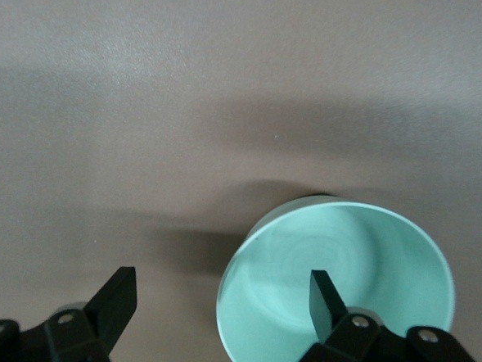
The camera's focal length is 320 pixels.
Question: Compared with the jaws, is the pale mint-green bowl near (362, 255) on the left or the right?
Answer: Right, judging by the image.

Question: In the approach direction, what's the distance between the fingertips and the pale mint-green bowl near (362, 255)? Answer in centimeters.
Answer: Around 3.6 cm forward.

